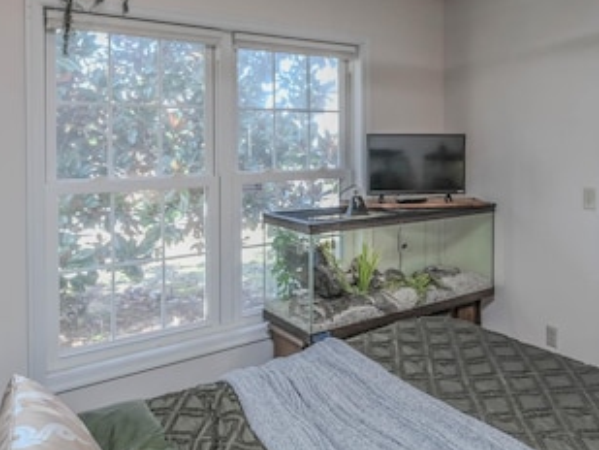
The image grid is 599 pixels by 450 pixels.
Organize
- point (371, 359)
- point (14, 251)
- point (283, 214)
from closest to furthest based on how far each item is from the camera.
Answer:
point (371, 359)
point (14, 251)
point (283, 214)

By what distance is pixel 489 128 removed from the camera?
141 inches

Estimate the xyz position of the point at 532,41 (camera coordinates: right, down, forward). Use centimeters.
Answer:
(136, -107, 325)

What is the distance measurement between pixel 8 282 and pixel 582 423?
2.30 m

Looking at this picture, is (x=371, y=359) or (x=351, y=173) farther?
(x=351, y=173)

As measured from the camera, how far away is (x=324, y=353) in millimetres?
2138

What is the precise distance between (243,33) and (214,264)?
4.02 feet

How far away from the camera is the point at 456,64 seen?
3.80 meters

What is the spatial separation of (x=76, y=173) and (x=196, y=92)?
0.70 metres

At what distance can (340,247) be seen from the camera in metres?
3.02

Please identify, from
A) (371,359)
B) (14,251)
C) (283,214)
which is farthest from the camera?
(283,214)

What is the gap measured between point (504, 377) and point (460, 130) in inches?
89.1

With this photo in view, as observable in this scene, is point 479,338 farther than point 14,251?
No

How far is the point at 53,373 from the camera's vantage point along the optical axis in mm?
2797

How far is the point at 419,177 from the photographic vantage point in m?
3.43

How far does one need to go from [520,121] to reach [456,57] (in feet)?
2.35

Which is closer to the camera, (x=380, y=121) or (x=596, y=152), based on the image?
(x=596, y=152)

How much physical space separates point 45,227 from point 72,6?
38.3 inches

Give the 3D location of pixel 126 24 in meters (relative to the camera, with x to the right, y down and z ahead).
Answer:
(-0.78, -0.94, 2.84)

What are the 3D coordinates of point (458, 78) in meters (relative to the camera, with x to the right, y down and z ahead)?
(1.07, -0.98, 3.79)

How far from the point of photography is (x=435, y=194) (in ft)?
11.4

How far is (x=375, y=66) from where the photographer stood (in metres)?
3.59

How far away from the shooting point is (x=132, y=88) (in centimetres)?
294
